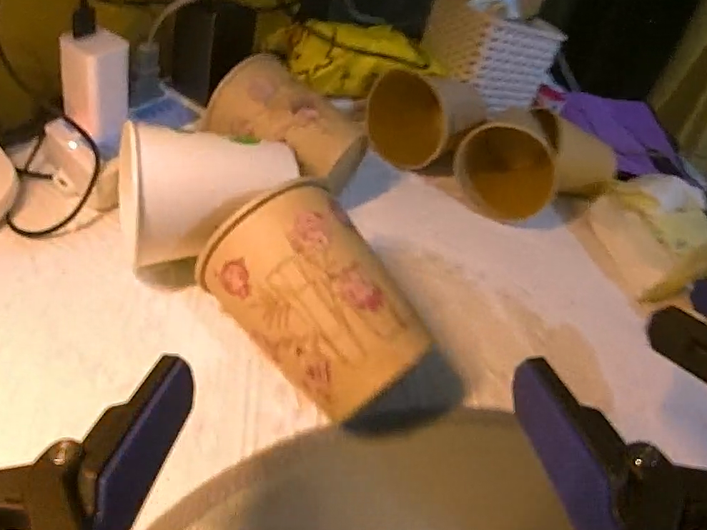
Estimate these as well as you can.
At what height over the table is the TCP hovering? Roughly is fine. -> About 0.06 meters.
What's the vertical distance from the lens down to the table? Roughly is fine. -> About 0.18 meters.
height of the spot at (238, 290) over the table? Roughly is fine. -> About 0.04 meters.
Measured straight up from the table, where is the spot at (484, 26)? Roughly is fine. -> About 0.11 meters.
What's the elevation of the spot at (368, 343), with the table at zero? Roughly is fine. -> About 0.05 meters.
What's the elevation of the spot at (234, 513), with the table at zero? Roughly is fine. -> About 0.00 meters.
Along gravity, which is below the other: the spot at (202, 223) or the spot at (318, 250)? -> The spot at (202, 223).
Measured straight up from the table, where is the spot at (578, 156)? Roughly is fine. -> About 0.05 meters.
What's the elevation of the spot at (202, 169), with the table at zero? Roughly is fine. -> About 0.06 meters.
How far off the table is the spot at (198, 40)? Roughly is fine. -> About 0.07 meters.
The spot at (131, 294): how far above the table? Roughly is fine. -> About 0.00 meters.
